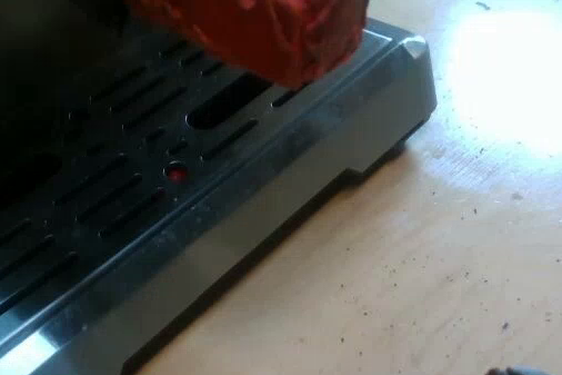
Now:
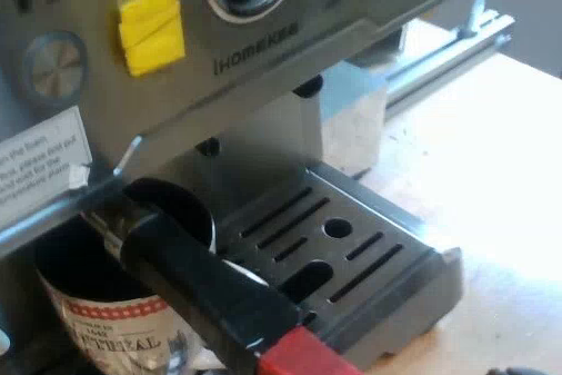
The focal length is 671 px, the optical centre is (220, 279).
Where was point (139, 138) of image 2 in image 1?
out of view
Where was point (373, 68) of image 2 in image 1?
out of view
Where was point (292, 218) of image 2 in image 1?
hidden
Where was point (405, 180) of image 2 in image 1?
hidden
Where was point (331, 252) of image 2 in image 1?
hidden
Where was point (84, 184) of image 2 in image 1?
out of view
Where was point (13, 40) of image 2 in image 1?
out of view
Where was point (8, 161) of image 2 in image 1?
out of view
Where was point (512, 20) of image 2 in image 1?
out of view
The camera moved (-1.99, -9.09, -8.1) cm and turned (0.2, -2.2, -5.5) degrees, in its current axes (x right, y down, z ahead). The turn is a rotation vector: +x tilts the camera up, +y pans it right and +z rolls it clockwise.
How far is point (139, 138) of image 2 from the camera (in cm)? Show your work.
Same point in image 1: out of view, so can't triangulate
Depth ≈ 21.1 cm
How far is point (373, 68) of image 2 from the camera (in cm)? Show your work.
Same point in image 1: out of view, so can't triangulate
Depth ≈ 61.7 cm
